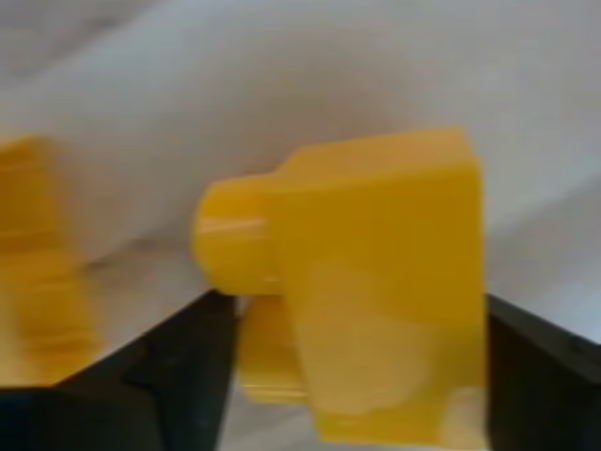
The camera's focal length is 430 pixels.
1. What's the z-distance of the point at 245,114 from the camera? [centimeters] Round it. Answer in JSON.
{"value_cm": 10}
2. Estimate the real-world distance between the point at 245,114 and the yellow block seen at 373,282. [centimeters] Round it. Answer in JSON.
{"value_cm": 5}
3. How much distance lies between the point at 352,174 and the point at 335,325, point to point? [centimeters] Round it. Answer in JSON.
{"value_cm": 3}
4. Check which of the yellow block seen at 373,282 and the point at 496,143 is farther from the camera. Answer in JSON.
{"value": "point at 496,143"}
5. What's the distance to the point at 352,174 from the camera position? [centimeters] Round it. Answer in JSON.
{"value_cm": 7}
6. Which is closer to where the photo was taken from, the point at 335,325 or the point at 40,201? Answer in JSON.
{"value": "point at 335,325"}
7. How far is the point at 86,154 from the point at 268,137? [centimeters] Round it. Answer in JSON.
{"value_cm": 4}
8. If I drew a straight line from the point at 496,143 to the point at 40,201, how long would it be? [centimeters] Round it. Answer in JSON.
{"value_cm": 11}
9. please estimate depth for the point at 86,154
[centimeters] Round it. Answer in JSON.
{"value_cm": 10}
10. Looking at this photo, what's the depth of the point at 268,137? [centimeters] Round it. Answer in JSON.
{"value_cm": 10}
